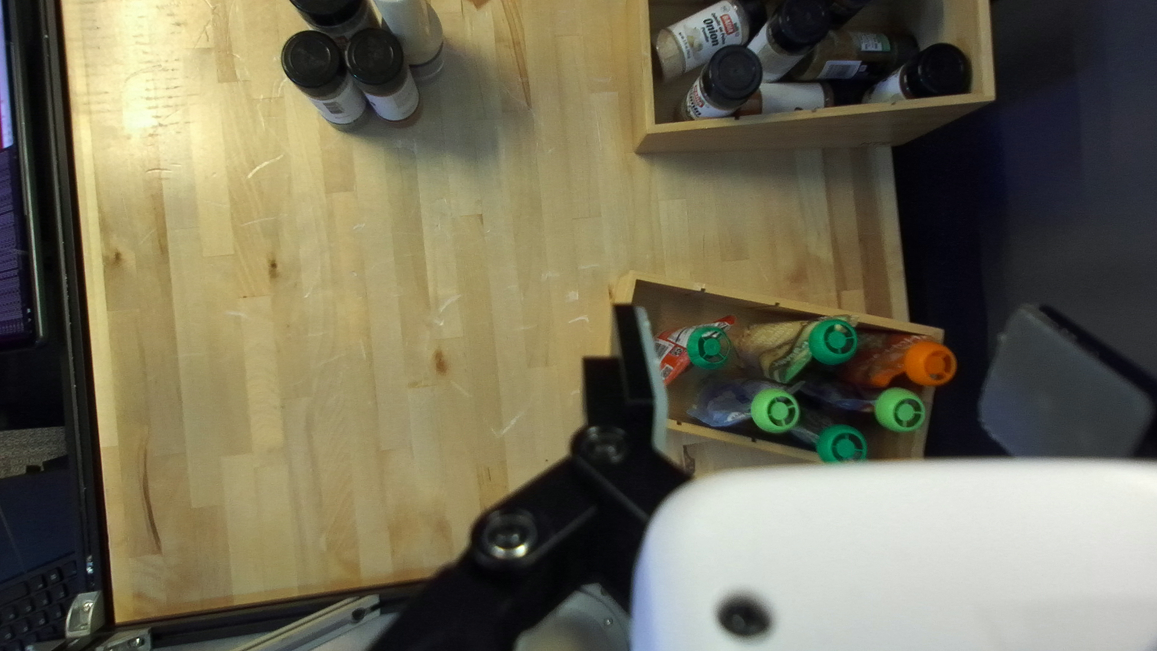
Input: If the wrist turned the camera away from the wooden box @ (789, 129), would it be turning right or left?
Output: left
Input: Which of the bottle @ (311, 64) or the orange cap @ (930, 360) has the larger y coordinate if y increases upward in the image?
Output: the bottle
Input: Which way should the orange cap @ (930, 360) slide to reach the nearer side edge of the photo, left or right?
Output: right
